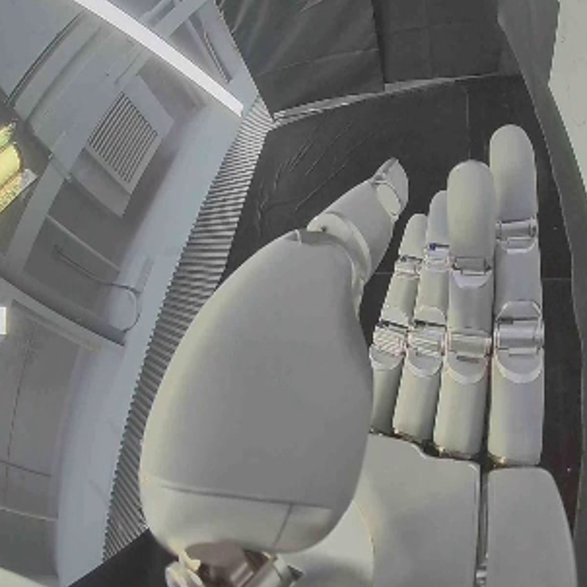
Can you tell how far the point at (197, 284) is from the camera? Reply in plain English.
In this image, the depth of the point at (197, 284) is roughly 111.8 cm.

How far apart are the point at (197, 284) and the point at (224, 195) in real space, point to point? Reply in plain English.
The straight-line distance between the point at (197, 284) and the point at (224, 195) is 38.1 cm.

Compute the depth of the point at (224, 195) in camera coordinates. Reply in plain English.
Looking through the camera, the point at (224, 195) is about 125.0 cm away.

How far does the point at (290, 55) sit from the point at (339, 156)? Reply in plain English.
The vector from the point at (339, 156) to the point at (290, 55) has a length of 52.2 cm.

What's the length of the vector from the point at (366, 103) to the point at (142, 47)? Reply in plain English.
A straight line from the point at (366, 103) to the point at (142, 47) would be 122.6 cm long.

Give me the range from the camera to the point at (366, 103). Reply in plain English.
The picture puts the point at (366, 103) at a depth of 107.0 cm.

Are the camera and the point at (142, 47) separated by more than 60 cm? Answer yes or no.
Yes.

